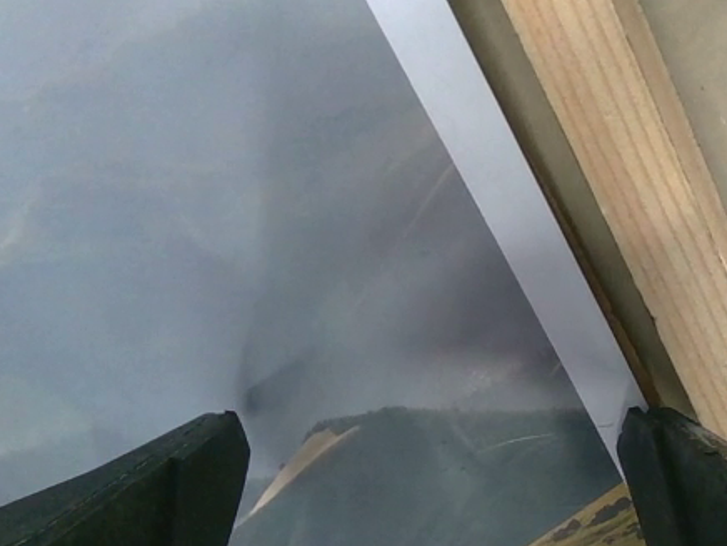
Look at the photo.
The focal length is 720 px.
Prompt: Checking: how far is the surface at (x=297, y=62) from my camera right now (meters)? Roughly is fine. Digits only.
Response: 0.13

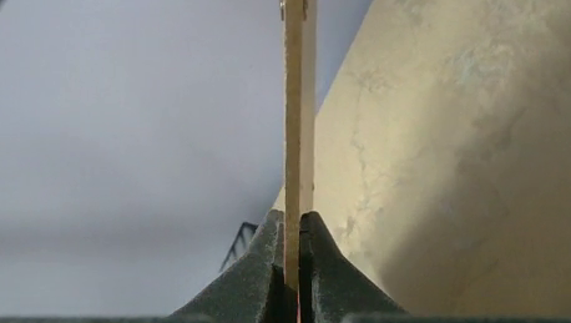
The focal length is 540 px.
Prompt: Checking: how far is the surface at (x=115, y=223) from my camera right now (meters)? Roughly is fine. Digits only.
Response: 0.75

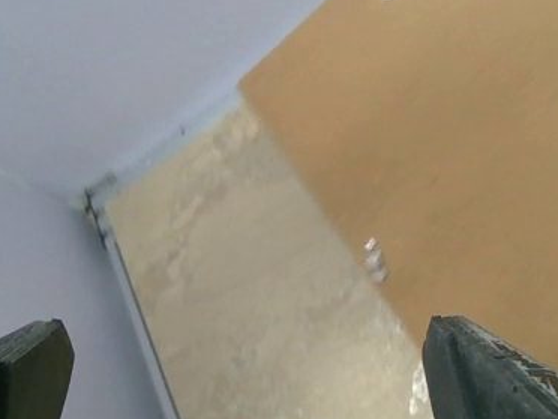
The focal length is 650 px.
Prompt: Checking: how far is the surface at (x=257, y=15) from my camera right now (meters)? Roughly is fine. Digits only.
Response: 0.63

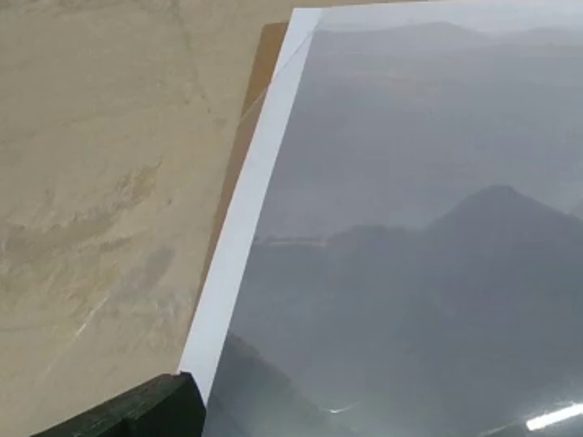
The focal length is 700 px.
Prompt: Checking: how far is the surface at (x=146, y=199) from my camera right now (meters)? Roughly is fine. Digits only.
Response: 0.28

